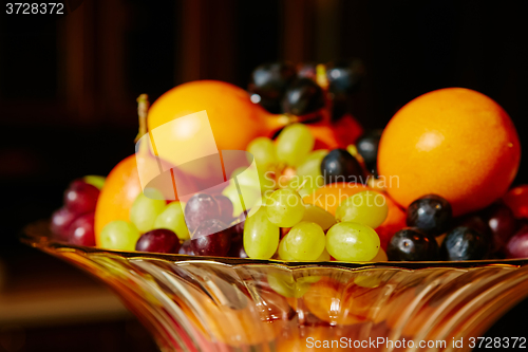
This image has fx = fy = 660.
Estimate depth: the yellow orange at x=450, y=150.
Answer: 33.7 cm.
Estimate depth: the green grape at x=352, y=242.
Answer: 28.6 cm.
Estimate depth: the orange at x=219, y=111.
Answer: 40.4 cm.
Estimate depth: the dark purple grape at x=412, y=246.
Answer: 28.9 cm.
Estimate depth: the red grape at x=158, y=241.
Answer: 30.6 cm.
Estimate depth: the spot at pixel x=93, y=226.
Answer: 38.3 cm.
